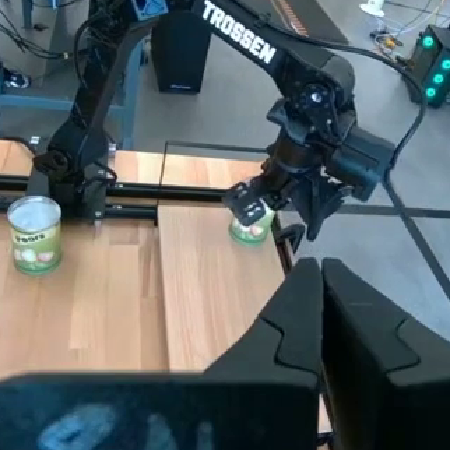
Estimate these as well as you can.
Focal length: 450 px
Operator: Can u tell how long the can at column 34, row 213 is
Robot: Roughly 11.8 cm
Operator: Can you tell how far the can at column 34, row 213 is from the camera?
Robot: Roughly 63.4 cm
